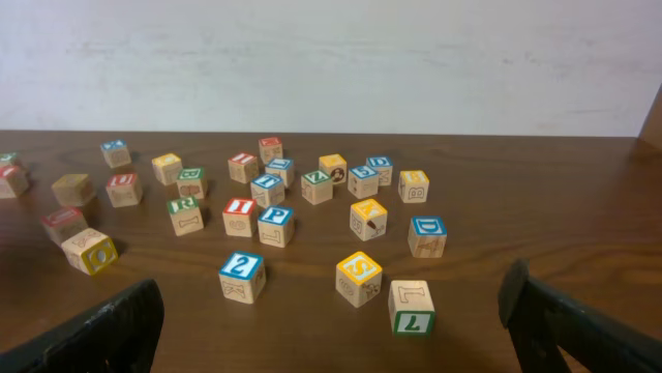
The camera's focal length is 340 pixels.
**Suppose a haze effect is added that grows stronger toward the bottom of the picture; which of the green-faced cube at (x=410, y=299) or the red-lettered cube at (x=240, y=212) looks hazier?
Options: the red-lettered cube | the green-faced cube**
the green-faced cube

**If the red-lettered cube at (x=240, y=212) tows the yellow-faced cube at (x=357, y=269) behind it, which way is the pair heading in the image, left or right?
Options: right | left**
left

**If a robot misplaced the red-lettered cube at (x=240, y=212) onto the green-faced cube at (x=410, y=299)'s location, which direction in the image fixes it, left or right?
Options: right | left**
left

